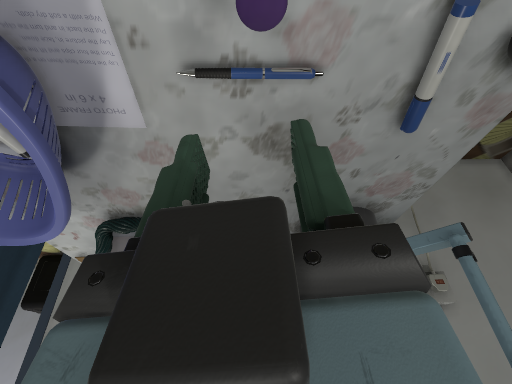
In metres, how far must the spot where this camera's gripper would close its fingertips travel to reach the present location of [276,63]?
0.136

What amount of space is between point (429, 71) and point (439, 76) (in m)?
0.010

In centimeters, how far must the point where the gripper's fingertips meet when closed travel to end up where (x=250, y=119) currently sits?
16.0

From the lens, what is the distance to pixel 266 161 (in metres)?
0.370

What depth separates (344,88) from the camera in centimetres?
27.5

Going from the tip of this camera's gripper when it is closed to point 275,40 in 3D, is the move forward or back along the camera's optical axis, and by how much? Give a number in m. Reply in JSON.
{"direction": "forward", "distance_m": 0.075}

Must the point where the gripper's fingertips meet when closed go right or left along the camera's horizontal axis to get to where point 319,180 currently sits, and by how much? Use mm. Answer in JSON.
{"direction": "right", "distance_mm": 31}

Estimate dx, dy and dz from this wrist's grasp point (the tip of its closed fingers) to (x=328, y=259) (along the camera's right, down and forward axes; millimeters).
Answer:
(24, 45, -88)

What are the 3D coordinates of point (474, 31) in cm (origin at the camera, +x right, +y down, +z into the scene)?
(19.8, -14.5, 23.4)

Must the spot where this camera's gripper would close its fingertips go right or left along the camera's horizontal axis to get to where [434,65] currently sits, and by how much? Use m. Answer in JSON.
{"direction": "right", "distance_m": 0.172}

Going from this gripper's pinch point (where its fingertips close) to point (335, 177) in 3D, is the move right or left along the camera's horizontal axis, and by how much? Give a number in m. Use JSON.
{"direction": "right", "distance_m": 0.037}

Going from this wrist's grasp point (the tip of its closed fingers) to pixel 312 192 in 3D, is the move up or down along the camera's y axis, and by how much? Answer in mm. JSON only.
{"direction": "down", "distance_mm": 27}

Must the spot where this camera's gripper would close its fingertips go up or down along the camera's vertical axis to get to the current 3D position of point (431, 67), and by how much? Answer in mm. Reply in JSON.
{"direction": "up", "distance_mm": 91}

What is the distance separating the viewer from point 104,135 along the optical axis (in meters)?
0.314

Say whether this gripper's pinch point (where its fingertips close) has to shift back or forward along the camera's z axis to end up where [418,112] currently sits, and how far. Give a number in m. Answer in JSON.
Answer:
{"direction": "forward", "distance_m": 0.128}

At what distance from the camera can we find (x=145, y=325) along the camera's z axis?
0.130 ft

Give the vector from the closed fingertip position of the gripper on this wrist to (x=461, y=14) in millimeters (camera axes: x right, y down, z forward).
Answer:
(168, -114, 49)

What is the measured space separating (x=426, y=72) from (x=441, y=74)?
0.013 m

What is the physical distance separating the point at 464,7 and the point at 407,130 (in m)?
0.129

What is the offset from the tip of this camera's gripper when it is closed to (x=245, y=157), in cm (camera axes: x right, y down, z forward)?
(-0.9, -2.1, 20.3)
